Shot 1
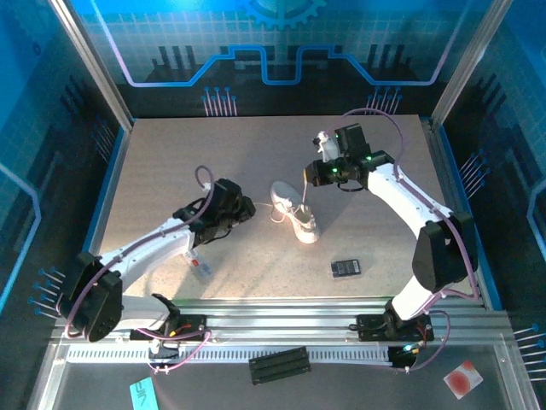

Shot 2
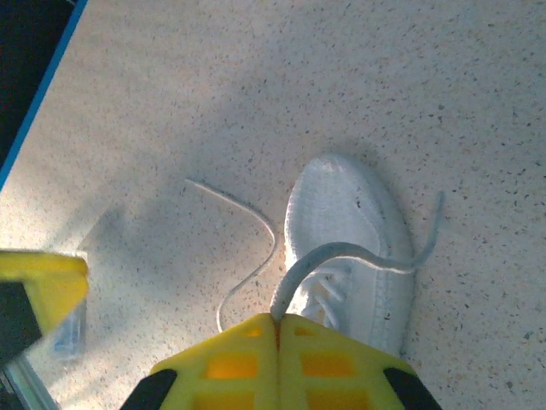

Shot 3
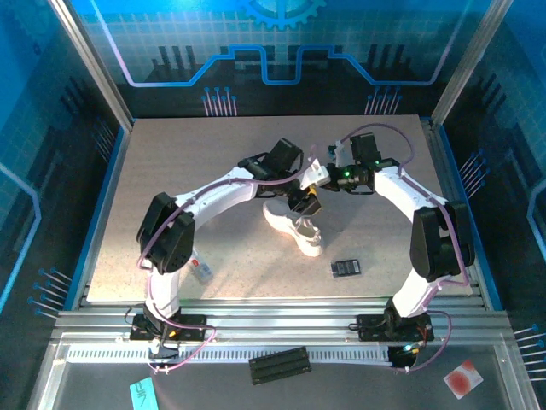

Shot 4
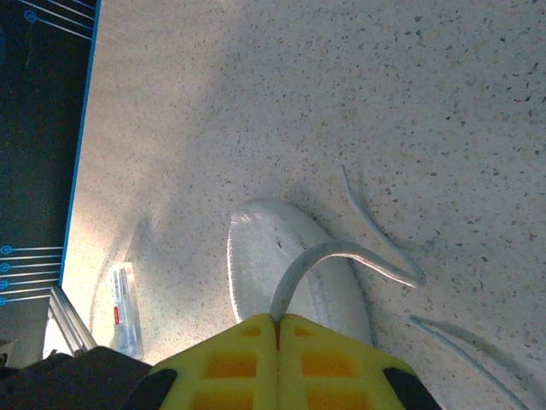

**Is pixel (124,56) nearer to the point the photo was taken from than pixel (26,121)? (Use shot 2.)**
Yes

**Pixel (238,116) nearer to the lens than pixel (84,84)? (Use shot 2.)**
Yes

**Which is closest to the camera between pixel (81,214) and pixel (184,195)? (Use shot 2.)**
Pixel (184,195)

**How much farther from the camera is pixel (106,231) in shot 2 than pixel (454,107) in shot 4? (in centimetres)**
22.7 centimeters

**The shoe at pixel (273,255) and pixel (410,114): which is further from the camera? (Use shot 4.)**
The shoe at pixel (273,255)

